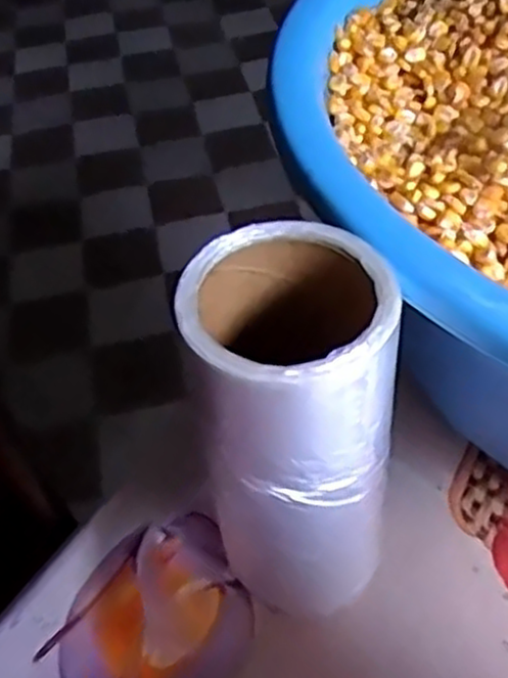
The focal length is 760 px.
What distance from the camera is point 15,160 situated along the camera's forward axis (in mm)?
1689

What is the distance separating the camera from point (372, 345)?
0.246 meters

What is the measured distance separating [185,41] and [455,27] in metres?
1.601

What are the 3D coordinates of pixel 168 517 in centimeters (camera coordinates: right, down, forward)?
(-4.4, 9.0, 39.2)

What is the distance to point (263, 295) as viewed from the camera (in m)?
0.301

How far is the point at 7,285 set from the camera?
4.320 feet

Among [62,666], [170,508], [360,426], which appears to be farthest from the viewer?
[170,508]

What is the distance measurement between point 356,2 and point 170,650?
360 millimetres

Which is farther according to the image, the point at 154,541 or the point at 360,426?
the point at 154,541

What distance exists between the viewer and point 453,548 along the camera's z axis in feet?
1.262

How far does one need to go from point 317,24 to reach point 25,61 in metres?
1.822

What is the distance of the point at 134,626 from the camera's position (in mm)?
366

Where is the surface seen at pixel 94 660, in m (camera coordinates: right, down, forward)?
(-0.073, 0.145, 0.354)

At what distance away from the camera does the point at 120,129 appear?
65.46 inches

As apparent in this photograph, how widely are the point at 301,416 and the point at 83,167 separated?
1401 mm

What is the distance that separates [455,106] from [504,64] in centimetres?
3.2

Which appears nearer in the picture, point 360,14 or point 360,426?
point 360,426

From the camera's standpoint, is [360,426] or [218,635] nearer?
[360,426]

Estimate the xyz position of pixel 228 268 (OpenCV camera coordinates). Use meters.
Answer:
(-0.010, -0.027, 0.285)

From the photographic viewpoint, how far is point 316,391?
24.2 centimetres

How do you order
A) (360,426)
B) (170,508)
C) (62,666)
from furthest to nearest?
(170,508) > (62,666) > (360,426)

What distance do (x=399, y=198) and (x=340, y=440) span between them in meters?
0.117

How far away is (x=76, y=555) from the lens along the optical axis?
382mm
